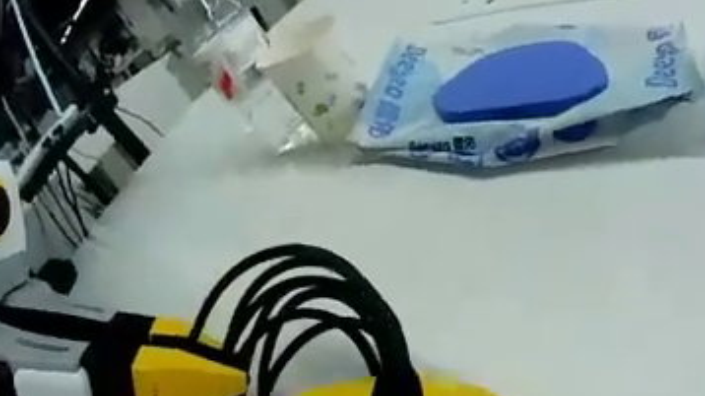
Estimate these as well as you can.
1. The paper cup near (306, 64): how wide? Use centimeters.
The physical width of the paper cup near (306, 64) comes out to 5.2cm.
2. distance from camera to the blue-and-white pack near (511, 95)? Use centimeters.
Along the camera's viewing axis, the blue-and-white pack near (511, 95) is 22.7cm out.
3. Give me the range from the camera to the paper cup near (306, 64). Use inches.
The camera is separated from the paper cup near (306, 64) by 10.2in.
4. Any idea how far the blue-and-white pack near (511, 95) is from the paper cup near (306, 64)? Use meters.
The distance from the blue-and-white pack near (511, 95) to the paper cup near (306, 64) is 0.130m.
